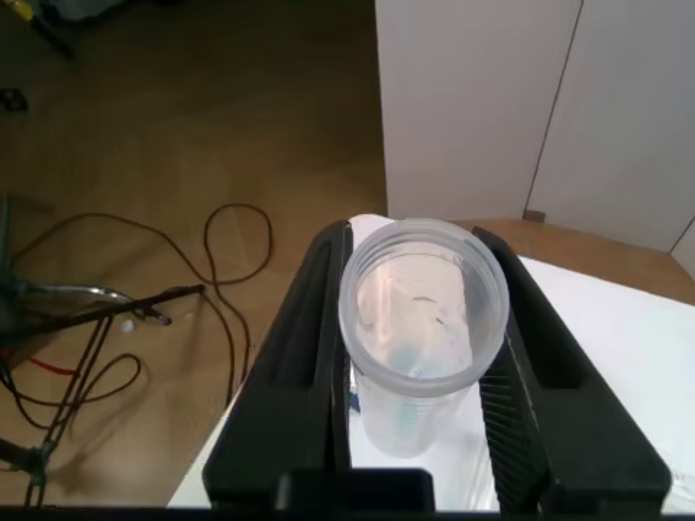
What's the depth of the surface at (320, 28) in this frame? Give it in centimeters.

about 224.3 cm

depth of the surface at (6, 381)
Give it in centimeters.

about 107.1 cm

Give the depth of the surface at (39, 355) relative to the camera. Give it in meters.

about 1.356 m

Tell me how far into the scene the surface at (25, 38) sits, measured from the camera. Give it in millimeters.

about 2536 mm

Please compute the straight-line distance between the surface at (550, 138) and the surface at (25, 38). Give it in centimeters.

about 278.3 cm

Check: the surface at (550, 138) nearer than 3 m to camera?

yes

